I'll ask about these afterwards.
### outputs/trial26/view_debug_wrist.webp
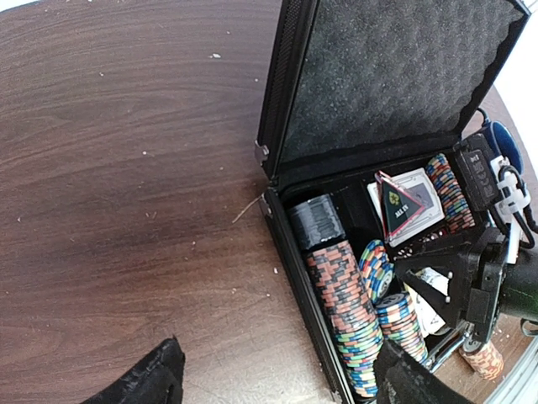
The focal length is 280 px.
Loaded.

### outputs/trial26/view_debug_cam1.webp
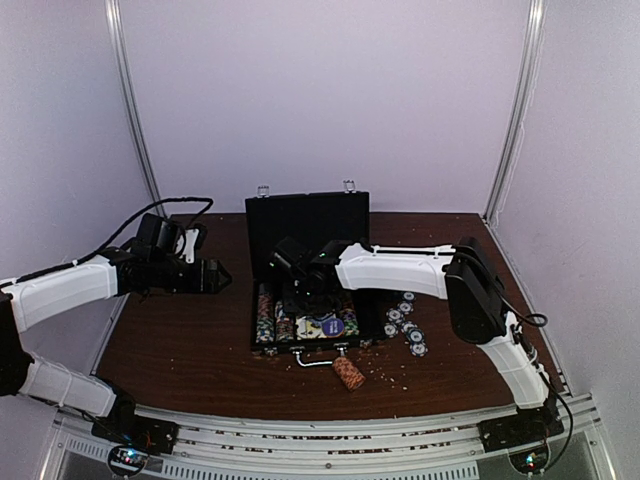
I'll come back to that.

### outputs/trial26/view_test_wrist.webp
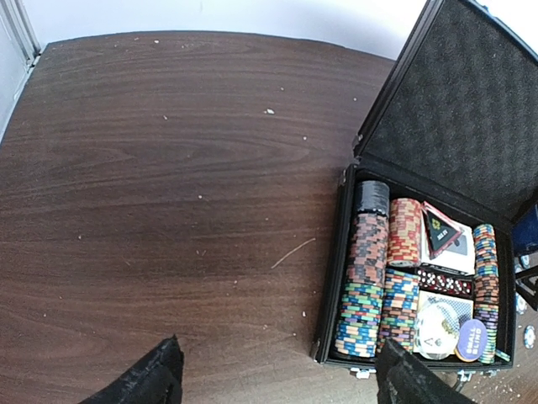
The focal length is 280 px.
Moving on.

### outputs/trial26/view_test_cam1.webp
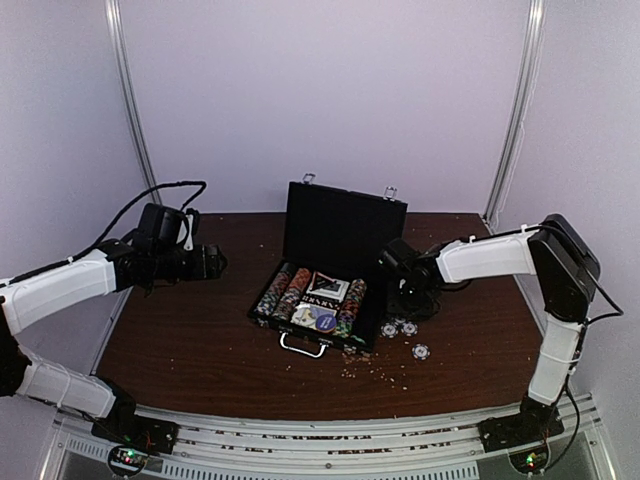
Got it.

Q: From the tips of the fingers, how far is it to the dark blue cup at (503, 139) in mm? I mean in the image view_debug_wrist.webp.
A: 432 mm
